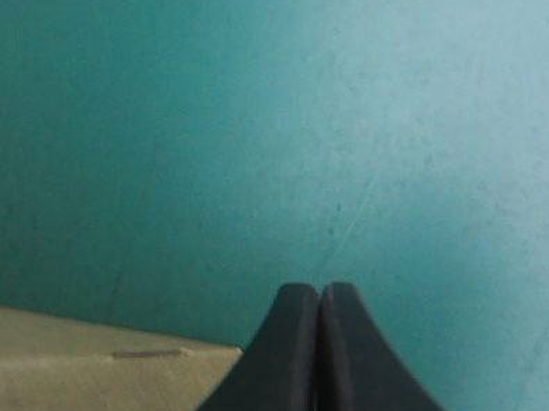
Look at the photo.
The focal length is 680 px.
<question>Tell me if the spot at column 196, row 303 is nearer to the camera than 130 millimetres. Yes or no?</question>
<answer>No</answer>
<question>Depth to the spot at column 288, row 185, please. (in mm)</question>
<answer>Approximately 278 millimetres.</answer>
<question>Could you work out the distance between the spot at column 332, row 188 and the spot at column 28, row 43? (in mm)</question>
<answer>About 149 millimetres.</answer>
